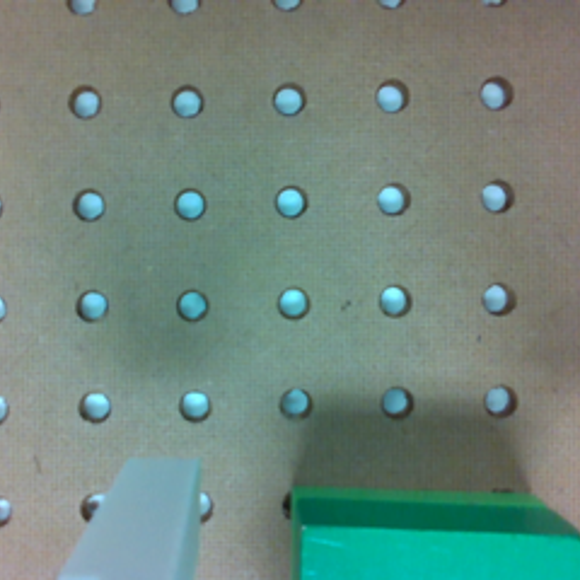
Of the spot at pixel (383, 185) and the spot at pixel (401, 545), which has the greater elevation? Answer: The spot at pixel (401, 545) is higher.
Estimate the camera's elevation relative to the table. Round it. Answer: The camera is at 18 cm.
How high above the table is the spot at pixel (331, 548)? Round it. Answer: Its height is 3 cm.
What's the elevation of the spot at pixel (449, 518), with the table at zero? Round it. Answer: It's 2 cm up.
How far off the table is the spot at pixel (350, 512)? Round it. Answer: Its height is 2 cm.
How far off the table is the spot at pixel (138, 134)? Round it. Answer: Its height is 0 cm.
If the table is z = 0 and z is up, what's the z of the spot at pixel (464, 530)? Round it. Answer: Its height is 3 cm.
